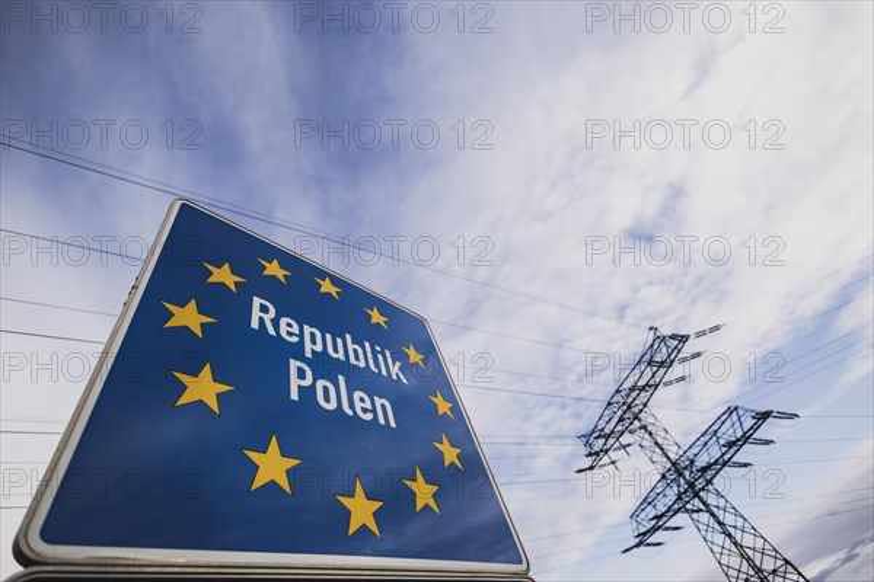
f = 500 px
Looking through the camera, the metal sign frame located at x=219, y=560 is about 1.45 metres away.
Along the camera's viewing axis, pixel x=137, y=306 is 1.85 metres out.
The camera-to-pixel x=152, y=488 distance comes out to 1.48 metres.
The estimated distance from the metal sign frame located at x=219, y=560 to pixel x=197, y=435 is 0.42 metres.
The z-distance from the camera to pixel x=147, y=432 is 1.59 metres.
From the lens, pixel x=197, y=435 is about 1.68 metres away.
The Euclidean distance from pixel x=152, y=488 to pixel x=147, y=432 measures 0.19 metres.
